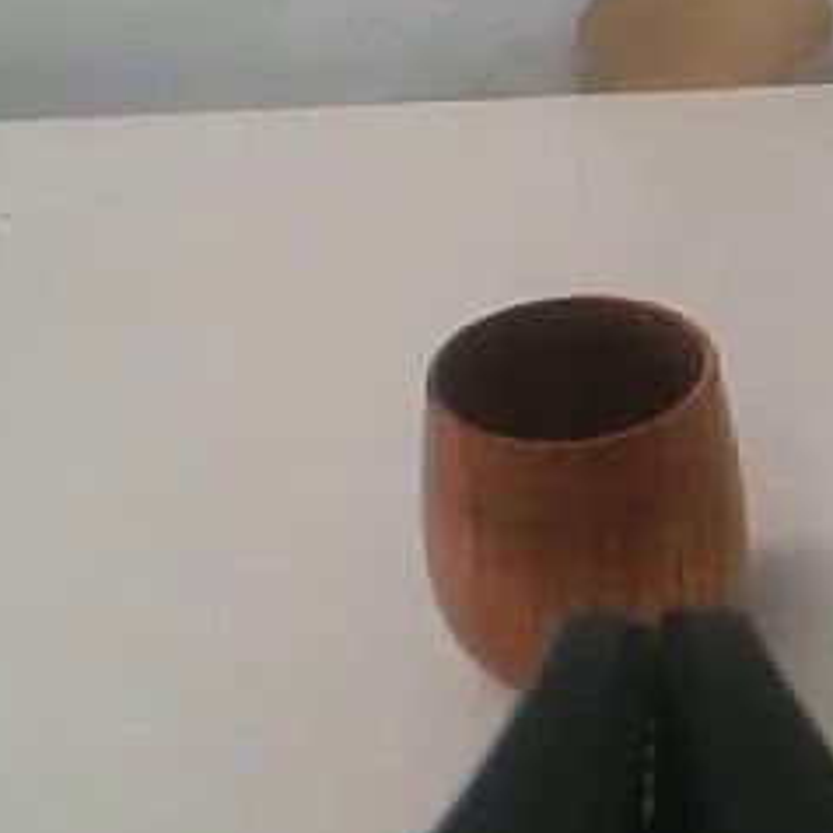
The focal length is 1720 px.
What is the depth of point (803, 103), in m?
0.700
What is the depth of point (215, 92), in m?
0.748
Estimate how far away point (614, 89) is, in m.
0.737
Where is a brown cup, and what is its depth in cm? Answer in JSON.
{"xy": [582, 481], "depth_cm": 35.5}
